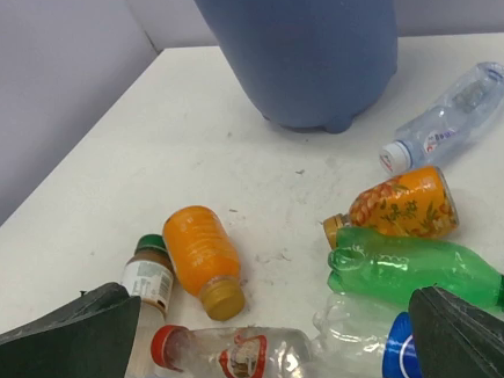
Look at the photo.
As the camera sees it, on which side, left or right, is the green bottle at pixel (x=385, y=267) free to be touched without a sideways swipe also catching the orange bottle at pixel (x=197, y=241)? right
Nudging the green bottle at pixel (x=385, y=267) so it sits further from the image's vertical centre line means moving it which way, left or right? right
